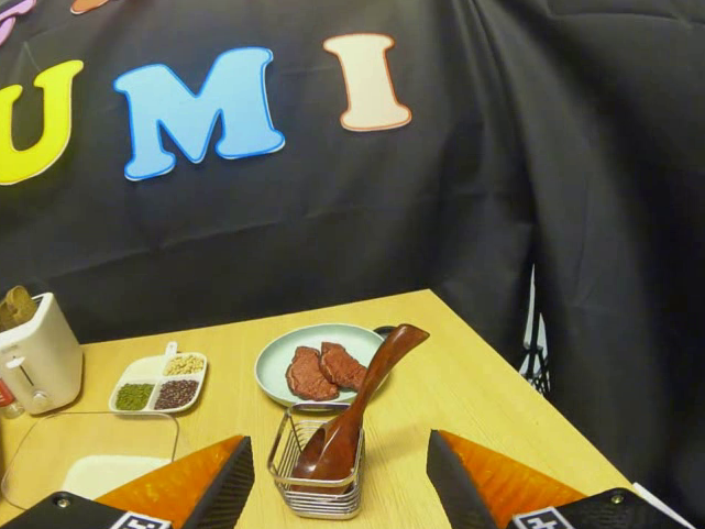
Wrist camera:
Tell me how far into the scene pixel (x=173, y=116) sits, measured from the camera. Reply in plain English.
The depth of pixel (x=173, y=116) is 0.632 m.

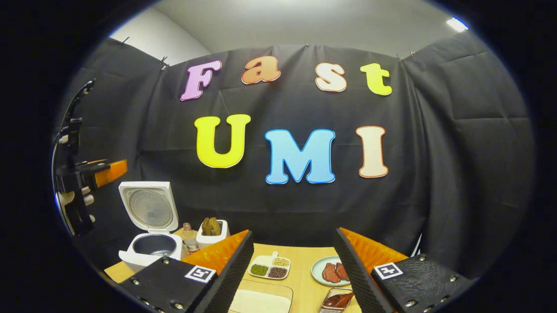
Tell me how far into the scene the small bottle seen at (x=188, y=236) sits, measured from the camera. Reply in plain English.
The depth of the small bottle seen at (x=188, y=236) is 0.499 m.

